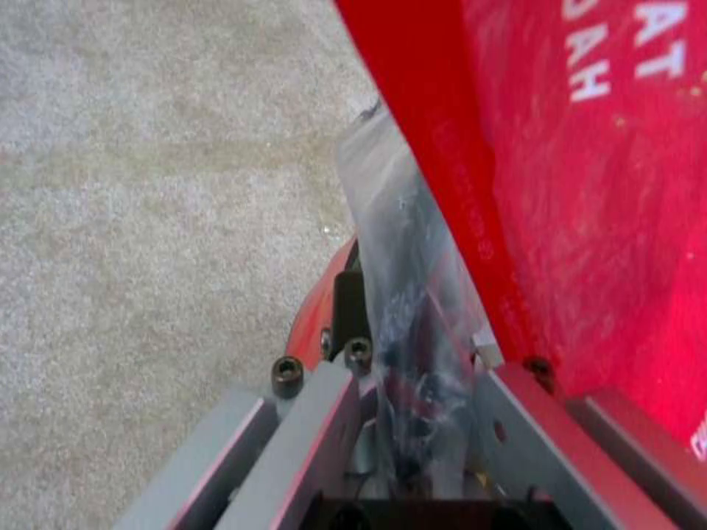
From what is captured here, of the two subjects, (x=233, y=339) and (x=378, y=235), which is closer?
(x=378, y=235)

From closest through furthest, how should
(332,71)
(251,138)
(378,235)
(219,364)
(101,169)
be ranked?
1. (378,235)
2. (219,364)
3. (101,169)
4. (251,138)
5. (332,71)

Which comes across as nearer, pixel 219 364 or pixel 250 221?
pixel 219 364

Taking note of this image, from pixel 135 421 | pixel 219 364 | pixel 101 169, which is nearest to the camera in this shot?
pixel 135 421

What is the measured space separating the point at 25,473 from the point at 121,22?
1.547 feet

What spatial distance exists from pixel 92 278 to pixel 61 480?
0.146m

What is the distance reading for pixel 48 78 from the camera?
17.45 inches

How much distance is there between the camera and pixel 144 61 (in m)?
0.510

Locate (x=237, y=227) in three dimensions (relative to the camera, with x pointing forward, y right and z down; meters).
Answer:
(0.444, -0.143, -0.036)

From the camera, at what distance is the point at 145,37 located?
528mm

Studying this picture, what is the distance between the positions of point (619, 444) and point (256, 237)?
41.7cm

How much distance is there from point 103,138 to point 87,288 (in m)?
0.163

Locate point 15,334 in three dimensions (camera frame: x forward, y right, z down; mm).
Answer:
(320, -305, 47)

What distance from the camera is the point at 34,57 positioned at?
0.448 m

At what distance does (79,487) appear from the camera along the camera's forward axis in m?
0.284

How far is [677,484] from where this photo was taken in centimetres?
6.1

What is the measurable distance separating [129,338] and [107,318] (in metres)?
0.027

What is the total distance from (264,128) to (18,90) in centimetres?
28.9

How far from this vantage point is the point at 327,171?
0.540 metres

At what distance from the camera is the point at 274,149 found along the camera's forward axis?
524mm

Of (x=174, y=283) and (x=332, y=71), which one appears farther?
(x=332, y=71)

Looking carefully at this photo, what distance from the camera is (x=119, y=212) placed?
403mm

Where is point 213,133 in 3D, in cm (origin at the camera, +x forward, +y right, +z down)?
(49.7, -19.3, -13.8)
